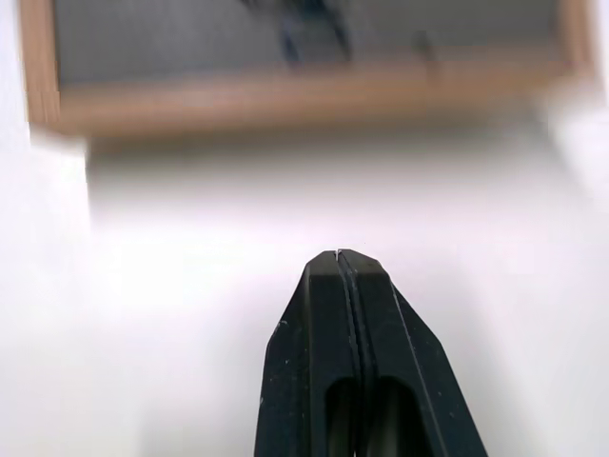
How far does the point at (194, 105) lie from the point of view of this shot? No need to be exact.
=> Close to 12 centimeters.
Report the depth value at the point at (35, 50). No need to be exact.
=> Its depth is about 12 centimeters.
What's the length of the vector from the point at (35, 50) to the point at (88, 163)? No need to be exact.
=> I get 4 centimeters.
Say which is more distant from the camera: the point at (88, 163) or the point at (207, 64).
=> The point at (88, 163) is deeper.
Find the depth of the point at (138, 30). No need to be exact.
=> Approximately 12 centimeters.
In this image, which is closer: the point at (200, 46) or the point at (377, 415)?
=> The point at (377, 415) is nearer the lens.
